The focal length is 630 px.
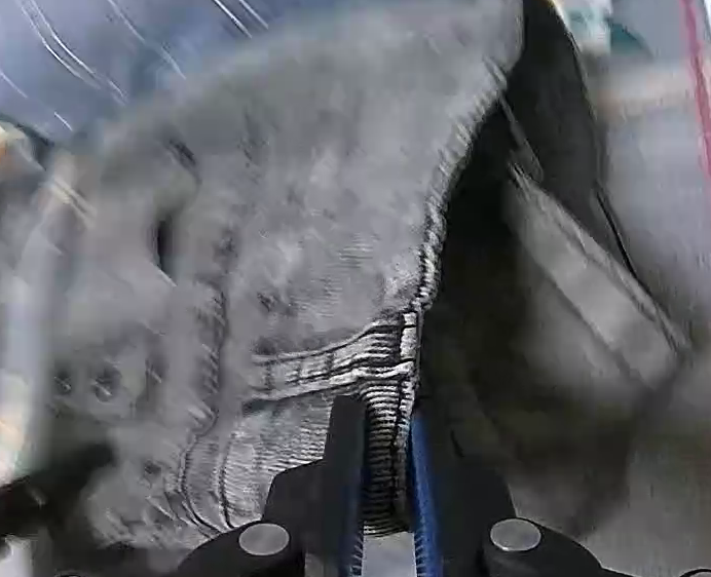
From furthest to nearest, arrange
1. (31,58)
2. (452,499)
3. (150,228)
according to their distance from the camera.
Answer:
(31,58) → (150,228) → (452,499)

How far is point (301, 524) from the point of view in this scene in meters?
0.091

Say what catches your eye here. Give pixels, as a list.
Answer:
- pants [286, 204]

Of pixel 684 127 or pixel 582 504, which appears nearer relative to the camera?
pixel 582 504

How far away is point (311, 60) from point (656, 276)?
146mm

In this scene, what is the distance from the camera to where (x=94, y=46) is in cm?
44.8

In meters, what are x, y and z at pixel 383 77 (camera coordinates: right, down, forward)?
(0.009, -0.069, 0.199)

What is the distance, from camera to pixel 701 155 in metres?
0.198

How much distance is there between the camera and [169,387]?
197 mm

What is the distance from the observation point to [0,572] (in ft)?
0.937

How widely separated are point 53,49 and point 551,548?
0.525 m

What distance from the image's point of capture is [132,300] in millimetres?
231

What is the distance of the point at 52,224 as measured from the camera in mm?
434

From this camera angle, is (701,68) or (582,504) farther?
(701,68)

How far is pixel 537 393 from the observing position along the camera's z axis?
0.499ft

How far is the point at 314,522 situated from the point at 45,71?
0.517 metres

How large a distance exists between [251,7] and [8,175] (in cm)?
30.2

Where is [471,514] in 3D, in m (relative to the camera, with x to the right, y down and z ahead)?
(0.017, 0.034, 0.090)
